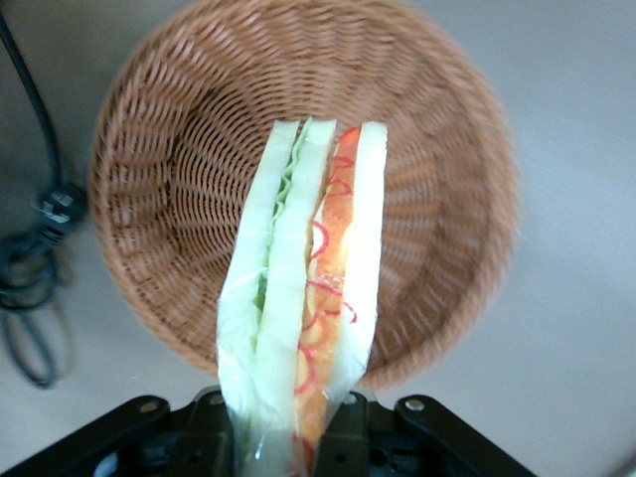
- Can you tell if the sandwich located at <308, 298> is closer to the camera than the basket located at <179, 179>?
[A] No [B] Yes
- [B] Yes
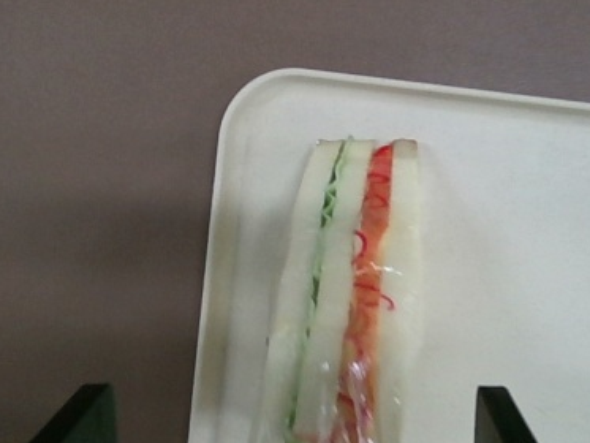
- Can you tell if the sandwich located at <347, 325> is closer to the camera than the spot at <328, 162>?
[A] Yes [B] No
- [A] Yes
